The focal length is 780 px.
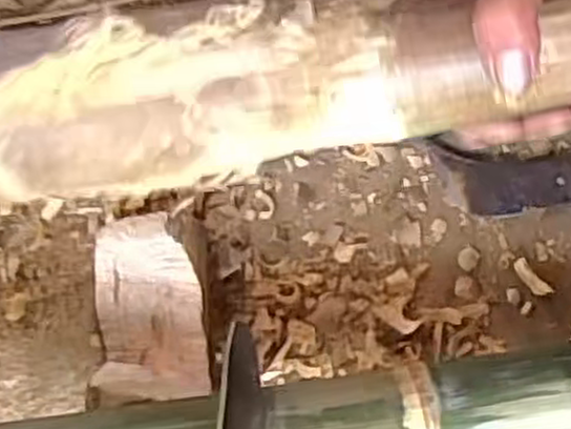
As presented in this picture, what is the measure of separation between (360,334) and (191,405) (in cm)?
13.4

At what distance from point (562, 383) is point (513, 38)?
217 mm

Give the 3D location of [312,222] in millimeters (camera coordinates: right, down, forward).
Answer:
(22, 5, 581)

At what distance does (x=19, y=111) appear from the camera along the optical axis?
36.4 centimetres

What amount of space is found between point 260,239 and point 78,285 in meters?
0.128

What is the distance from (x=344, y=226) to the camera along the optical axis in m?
0.571

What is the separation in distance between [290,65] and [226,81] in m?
0.029

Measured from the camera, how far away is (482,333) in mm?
523

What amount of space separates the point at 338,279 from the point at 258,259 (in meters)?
0.058

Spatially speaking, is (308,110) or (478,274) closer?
(308,110)

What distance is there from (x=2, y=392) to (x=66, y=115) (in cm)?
26.7

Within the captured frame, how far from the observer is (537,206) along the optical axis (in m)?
0.549

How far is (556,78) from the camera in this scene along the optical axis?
322 millimetres

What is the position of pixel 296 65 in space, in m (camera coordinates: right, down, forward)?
(0.006, -0.064, 0.337)

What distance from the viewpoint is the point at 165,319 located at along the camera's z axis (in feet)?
1.729

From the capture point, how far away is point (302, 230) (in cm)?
58.1

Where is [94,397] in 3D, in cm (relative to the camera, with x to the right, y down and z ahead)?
(-10.4, 10.3, 49.1)

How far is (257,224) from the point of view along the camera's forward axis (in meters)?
0.584

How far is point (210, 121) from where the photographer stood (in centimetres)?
35.4

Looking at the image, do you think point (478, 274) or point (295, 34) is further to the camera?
point (478, 274)
